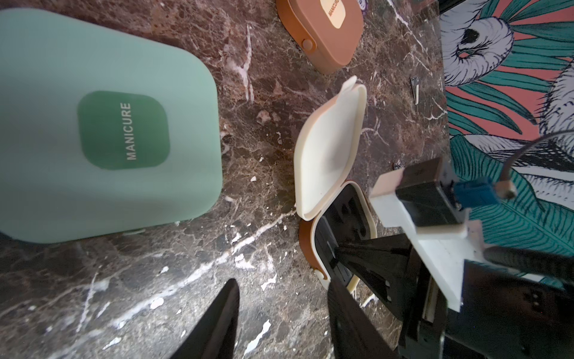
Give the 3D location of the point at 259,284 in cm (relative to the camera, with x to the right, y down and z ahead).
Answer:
(-2.1, 9.6, 18.8)

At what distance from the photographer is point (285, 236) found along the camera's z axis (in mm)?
208

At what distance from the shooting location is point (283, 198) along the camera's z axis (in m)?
0.21

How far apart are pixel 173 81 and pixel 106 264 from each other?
11.6 centimetres

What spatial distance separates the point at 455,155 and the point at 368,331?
0.74 metres

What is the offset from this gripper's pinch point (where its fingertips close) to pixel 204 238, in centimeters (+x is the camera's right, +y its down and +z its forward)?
(-6.2, -0.2, 6.5)

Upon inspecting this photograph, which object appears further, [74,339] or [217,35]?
[217,35]

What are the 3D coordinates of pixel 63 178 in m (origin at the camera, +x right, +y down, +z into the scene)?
(-0.106, 0.002, 0.097)

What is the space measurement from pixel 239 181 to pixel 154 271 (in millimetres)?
87

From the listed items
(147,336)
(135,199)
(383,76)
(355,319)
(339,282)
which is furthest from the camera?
(383,76)

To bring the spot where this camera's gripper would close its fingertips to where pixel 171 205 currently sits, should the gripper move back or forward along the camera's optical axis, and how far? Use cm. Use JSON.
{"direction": "forward", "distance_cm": 2.9}

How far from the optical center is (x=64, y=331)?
11.3 centimetres

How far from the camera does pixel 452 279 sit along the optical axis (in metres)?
0.14

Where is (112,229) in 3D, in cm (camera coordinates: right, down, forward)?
(-9.0, 2.7, 10.7)

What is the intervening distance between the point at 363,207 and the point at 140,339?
0.25 metres

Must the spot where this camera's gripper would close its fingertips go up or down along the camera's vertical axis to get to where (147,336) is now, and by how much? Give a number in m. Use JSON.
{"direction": "down", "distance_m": 0.052}

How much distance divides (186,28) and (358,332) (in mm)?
210

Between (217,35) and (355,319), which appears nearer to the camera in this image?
(355,319)

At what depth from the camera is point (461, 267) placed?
0.14 meters

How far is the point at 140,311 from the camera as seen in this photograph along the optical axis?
13.4 cm

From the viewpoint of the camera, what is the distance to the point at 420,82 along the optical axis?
459mm

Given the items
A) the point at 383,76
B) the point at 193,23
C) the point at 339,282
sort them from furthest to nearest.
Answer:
the point at 383,76, the point at 193,23, the point at 339,282

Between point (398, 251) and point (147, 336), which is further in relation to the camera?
point (398, 251)

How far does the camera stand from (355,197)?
0.854 ft

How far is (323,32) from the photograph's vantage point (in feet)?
0.72

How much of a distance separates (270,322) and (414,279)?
5.21 inches

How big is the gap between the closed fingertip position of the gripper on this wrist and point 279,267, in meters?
0.11
